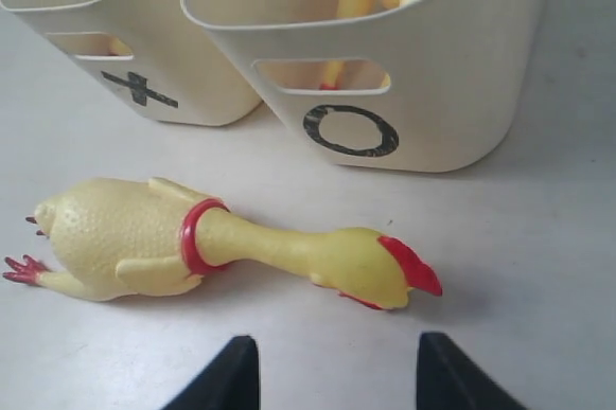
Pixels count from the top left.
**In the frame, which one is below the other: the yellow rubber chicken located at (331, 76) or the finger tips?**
In the frame, the finger tips are below the yellow rubber chicken located at (331, 76).

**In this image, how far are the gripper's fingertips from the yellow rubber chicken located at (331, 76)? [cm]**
From the fingertips, the distance to the yellow rubber chicken located at (331, 76) comes to 29.5 cm.

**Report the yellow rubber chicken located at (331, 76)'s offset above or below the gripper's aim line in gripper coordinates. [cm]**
The gripper's vertical error to the yellow rubber chicken located at (331, 76), expressed in its own frame, is 4.5 cm up.

